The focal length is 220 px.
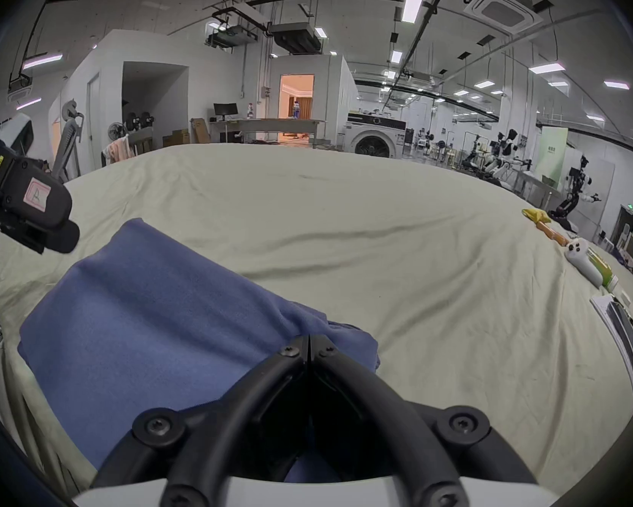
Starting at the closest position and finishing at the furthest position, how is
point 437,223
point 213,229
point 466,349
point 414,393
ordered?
point 414,393 < point 466,349 < point 213,229 < point 437,223

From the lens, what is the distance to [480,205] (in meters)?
0.445

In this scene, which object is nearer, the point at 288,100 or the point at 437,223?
the point at 437,223

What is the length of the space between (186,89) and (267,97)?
112.83 inches

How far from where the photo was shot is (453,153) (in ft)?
19.434

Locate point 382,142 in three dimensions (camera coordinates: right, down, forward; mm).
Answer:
(663, -1101, 1911)

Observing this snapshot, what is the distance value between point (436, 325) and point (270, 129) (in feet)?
7.299

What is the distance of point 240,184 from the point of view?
0.381m

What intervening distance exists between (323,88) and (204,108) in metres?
3.636

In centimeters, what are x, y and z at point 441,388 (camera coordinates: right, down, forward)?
(8.2, 9.0, 10.9)

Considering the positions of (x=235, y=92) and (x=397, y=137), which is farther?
(x=235, y=92)

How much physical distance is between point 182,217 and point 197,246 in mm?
85

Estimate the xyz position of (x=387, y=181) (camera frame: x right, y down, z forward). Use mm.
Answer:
(174, -176, 492)

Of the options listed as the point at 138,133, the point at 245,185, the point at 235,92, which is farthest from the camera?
the point at 235,92

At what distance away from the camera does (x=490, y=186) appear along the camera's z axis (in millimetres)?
768

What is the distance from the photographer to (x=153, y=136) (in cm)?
448.3

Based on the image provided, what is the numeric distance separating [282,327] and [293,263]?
68mm

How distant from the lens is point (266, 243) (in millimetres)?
233

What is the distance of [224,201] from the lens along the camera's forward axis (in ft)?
1.030

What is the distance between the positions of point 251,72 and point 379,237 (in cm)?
747.6

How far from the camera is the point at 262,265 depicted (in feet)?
0.670

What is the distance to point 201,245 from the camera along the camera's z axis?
8.64 inches
